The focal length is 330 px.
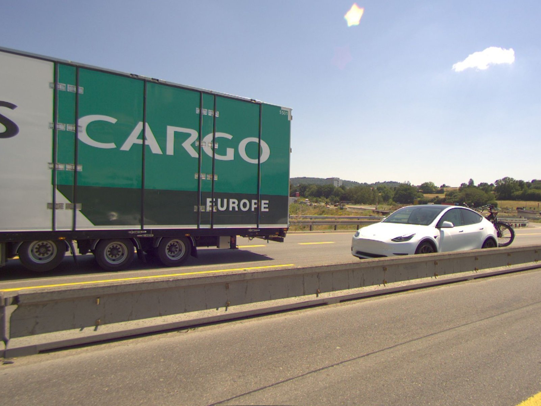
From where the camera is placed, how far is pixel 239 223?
860 cm

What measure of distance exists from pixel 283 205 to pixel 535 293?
5632 mm

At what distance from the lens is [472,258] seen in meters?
7.52

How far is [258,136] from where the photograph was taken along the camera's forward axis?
884cm

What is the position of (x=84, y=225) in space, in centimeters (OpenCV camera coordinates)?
(-379, 43, 666)

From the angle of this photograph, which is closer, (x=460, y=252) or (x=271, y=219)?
(x=460, y=252)

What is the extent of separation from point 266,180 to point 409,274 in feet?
14.0

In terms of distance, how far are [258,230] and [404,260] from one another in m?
3.94

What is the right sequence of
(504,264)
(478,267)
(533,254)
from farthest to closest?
(533,254) → (504,264) → (478,267)

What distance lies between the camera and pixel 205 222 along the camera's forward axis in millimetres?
8067

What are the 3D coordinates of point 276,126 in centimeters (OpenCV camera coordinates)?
(17, -202, 917)

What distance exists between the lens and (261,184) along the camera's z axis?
353 inches

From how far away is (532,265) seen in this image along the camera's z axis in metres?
8.87

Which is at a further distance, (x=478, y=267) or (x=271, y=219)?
(x=271, y=219)

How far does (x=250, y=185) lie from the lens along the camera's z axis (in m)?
8.75

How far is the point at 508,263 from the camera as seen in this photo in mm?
8303

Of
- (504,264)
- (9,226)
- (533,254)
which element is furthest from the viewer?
(533,254)

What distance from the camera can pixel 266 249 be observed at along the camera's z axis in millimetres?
10537

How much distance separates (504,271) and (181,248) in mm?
7672

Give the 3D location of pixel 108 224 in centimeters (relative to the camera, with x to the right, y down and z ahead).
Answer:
(-341, 42, 689)

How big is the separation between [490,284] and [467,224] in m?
2.95

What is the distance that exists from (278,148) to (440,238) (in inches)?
184

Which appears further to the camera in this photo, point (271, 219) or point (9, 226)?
point (271, 219)
